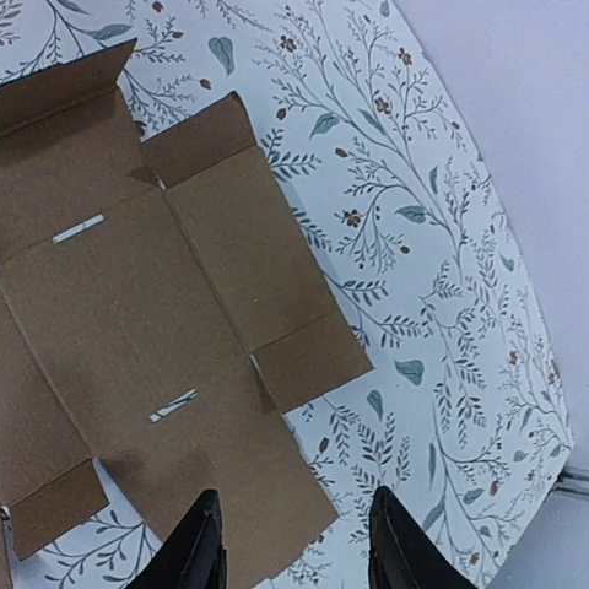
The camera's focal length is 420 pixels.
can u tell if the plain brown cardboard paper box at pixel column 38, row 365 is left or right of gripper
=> left
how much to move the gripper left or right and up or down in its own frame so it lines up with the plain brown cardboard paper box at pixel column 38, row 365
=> 12.6 centimeters to the left, then 2.1 centimeters down
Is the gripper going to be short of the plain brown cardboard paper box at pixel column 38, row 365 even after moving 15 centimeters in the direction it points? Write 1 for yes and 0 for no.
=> 0
